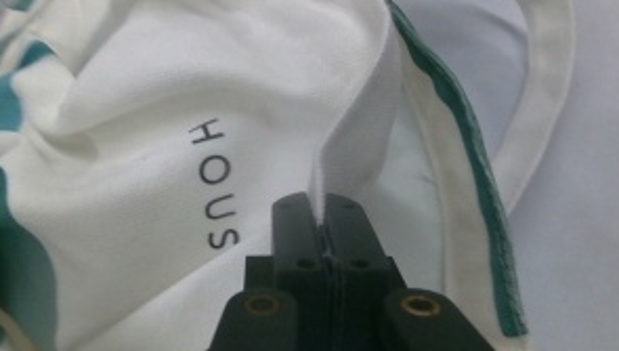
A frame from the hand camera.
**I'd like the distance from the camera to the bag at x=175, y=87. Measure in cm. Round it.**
16 centimeters.

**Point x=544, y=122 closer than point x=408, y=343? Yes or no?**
No.

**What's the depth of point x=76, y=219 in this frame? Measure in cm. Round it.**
15 centimeters.

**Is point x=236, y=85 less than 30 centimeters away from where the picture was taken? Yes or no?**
Yes.

